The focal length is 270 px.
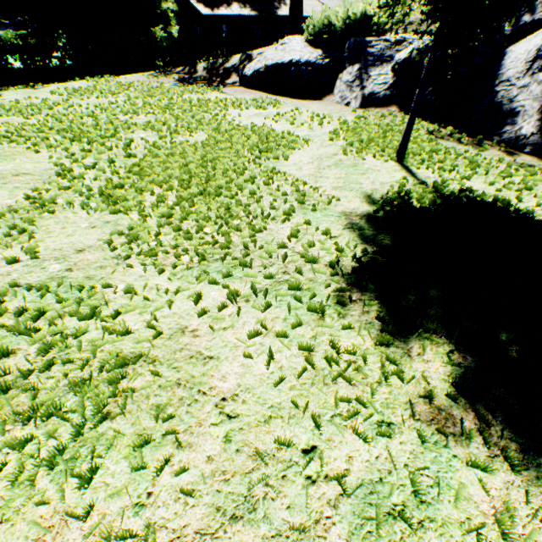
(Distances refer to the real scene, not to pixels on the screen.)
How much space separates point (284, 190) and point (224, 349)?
96.9 inches

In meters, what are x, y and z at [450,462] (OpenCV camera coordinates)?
(0.92, 0.98, 1.38)

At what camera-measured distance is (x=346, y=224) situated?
9.95ft

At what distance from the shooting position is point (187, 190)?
351cm

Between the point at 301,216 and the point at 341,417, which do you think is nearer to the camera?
the point at 341,417

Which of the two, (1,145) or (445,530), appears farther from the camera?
(1,145)

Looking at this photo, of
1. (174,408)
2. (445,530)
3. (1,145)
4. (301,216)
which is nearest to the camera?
(445,530)

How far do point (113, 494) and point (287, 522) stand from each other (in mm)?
787

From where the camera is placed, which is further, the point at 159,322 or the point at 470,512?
the point at 159,322

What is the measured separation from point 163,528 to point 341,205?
10.5 feet

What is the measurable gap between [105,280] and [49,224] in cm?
148

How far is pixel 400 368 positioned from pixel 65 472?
6.16 feet

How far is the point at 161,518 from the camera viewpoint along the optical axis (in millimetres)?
1168

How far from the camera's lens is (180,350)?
6.05ft

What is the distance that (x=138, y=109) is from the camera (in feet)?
23.0

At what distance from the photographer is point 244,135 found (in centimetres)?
536

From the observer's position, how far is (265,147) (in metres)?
4.73

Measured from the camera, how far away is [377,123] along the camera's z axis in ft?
19.7

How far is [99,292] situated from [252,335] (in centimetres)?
135

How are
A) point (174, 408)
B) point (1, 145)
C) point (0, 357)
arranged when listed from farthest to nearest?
point (1, 145), point (0, 357), point (174, 408)

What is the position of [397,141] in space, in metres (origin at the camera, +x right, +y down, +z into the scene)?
(2.35, -2.40, 5.03)

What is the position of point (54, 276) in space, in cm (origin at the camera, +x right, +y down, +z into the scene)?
(-188, 5, 236)

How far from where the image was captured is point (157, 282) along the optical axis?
7.69 feet
